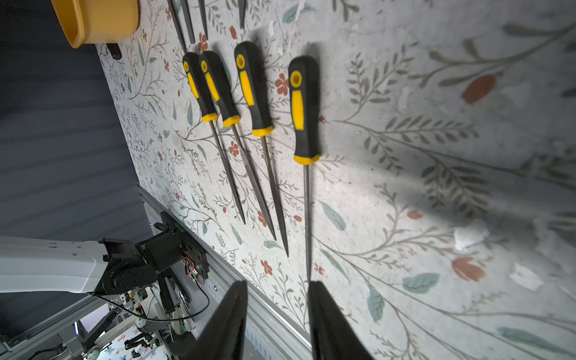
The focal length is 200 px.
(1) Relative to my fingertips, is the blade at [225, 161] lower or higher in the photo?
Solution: higher
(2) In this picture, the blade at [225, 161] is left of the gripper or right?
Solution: left
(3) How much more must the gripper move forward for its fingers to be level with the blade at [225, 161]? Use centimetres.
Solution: 14.2
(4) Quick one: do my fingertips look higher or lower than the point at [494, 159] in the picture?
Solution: lower
